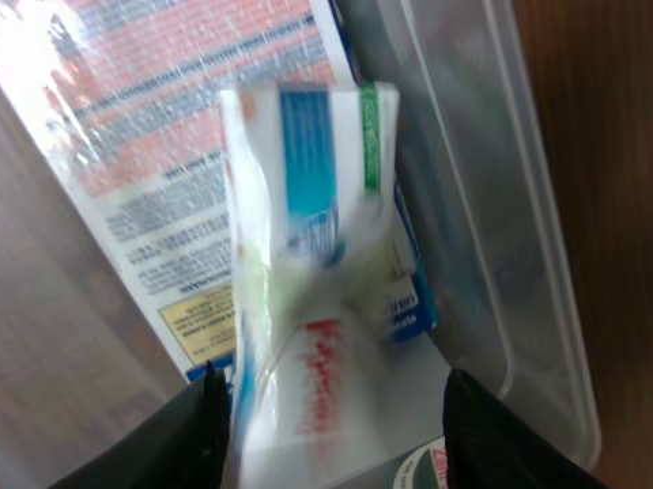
### how far is it the surface at (276,237) to the surface at (165,237)
No need to be exact.
about 4 cm

### Measure how far the surface at (114,311) and the surface at (289,345) are from each other. No need to be exact.
about 10 cm

### Is the surface at (56,459) at less than 28 cm from the camera? Write 1 for yes and 0 for no.
1

### I'd like the distance from the camera to the surface at (263,226). No need to be exact.
about 13 cm

### Could you estimate how far the surface at (276,237) is from the camera? No need to be exact.
about 13 cm

### Estimate the distance from the camera to the surface at (114,311). No need to be exact.
about 19 cm

### Let me know the depth of the surface at (289,345). No need to be exact.
about 14 cm

### What's the depth of the surface at (165,237) in this frame? No need to be exact.
about 15 cm

